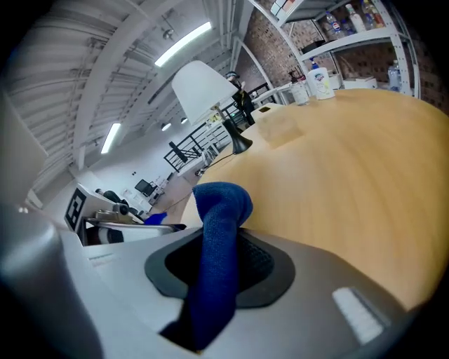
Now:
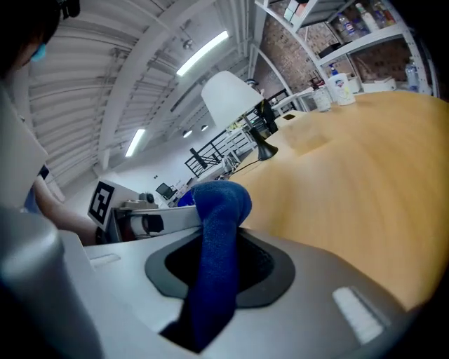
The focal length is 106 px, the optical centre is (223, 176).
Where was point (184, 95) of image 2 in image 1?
[162, 87]
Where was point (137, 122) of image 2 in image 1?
[113, 116]
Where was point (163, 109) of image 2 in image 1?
[140, 102]
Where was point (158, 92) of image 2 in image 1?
[135, 83]
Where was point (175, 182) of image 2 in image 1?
[155, 178]
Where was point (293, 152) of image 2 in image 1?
[267, 145]
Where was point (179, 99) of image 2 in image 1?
[158, 91]
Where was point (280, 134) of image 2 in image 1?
[256, 127]
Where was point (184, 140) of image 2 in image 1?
[162, 134]
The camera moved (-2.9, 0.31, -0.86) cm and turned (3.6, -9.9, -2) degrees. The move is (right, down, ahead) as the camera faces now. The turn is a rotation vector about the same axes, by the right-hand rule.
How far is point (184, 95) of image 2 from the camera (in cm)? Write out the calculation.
Match in image 1: (162, 87)
Lens distortion: too large to triangulate
Depth ≈ 278.1 cm
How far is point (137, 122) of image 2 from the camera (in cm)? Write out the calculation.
Match in image 1: (113, 116)
Lens distortion: too large to triangulate
Depth ≈ 248.8 cm
